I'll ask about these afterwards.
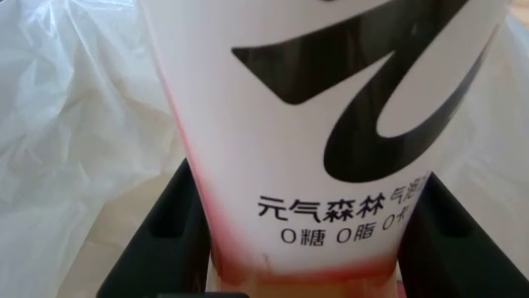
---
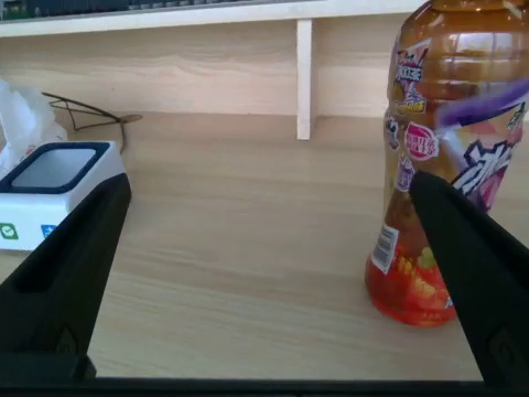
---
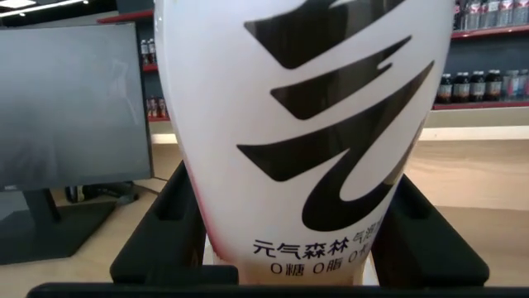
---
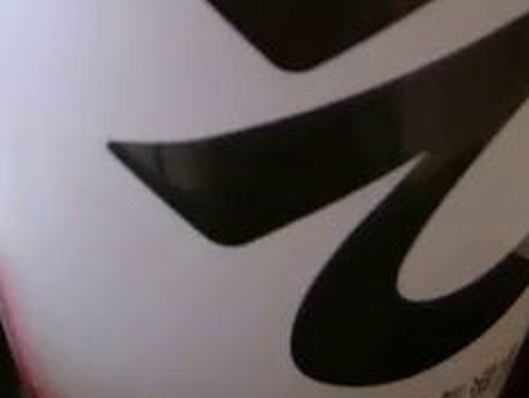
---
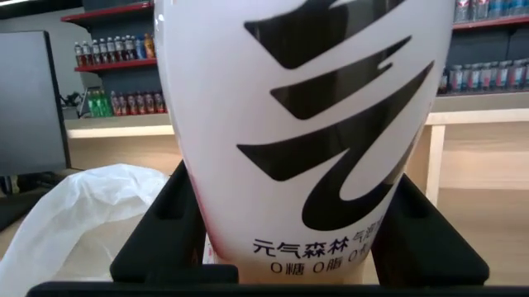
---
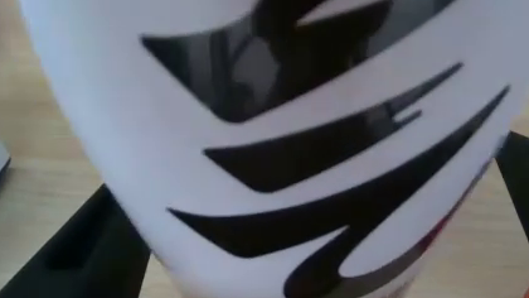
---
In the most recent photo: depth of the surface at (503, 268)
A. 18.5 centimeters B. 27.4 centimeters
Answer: A
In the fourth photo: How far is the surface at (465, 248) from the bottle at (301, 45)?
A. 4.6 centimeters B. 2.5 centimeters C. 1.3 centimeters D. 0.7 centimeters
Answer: B
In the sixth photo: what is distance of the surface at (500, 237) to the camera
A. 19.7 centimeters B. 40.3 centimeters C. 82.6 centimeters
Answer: A
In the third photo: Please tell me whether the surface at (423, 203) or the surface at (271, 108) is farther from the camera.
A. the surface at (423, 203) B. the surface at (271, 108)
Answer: A
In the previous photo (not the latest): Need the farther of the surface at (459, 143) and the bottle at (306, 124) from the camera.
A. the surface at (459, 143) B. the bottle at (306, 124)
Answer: A
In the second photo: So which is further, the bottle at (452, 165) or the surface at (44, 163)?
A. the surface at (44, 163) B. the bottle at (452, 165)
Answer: A
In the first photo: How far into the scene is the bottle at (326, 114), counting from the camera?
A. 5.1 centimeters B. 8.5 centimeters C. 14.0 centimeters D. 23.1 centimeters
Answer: A
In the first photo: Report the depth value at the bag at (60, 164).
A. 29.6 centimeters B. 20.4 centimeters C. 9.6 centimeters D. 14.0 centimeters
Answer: D
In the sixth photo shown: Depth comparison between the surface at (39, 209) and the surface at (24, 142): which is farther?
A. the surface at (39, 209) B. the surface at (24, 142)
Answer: B
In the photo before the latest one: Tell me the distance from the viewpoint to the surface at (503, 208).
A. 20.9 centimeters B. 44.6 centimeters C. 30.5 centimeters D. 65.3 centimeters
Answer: B
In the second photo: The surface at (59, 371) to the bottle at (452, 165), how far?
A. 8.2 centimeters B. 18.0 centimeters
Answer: B
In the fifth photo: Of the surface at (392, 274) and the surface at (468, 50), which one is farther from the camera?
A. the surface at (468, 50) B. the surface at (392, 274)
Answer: A
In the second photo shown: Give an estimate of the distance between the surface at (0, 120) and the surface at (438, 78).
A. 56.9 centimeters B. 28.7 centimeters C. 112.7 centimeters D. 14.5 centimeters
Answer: A
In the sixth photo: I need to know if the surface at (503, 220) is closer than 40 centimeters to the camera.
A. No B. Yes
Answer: B
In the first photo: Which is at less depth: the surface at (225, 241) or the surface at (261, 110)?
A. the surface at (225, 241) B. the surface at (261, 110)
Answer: B
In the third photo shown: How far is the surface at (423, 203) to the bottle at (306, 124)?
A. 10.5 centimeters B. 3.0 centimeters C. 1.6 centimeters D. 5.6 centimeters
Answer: D
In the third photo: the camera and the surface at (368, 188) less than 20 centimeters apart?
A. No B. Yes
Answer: B
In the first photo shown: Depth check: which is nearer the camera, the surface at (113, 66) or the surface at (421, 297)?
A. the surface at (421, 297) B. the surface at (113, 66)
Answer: A
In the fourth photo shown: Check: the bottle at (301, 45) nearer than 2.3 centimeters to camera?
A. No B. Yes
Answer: A
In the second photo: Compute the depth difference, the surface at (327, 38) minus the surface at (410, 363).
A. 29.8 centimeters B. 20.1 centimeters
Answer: A
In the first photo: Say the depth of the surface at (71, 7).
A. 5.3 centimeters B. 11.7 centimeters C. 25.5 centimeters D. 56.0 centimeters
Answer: B
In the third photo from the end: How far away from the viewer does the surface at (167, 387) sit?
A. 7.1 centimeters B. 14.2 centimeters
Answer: A
